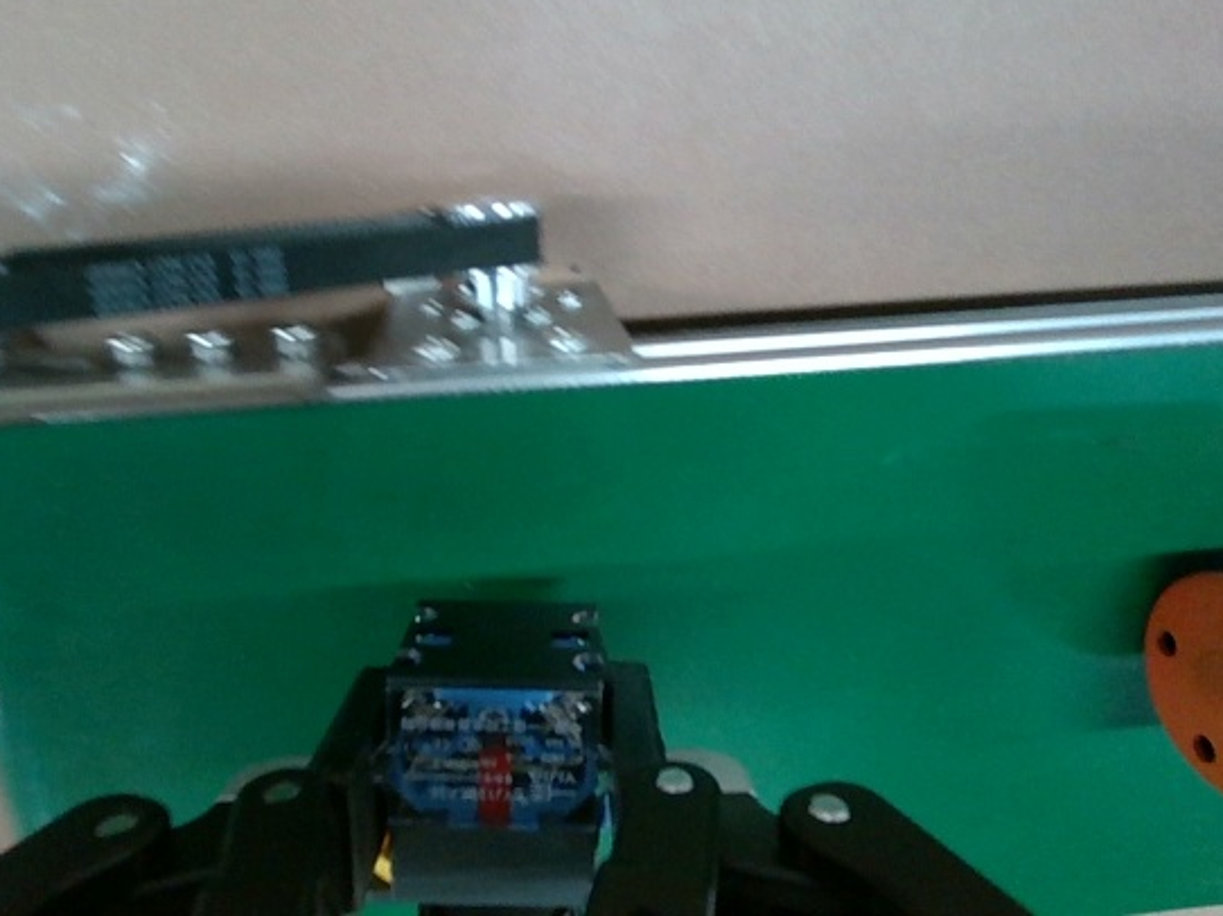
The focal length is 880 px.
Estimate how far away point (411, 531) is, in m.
0.164
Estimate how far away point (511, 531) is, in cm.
16.6
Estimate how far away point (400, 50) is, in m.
0.200
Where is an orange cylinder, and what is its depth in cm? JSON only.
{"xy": [1210, 628], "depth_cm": 17.3}
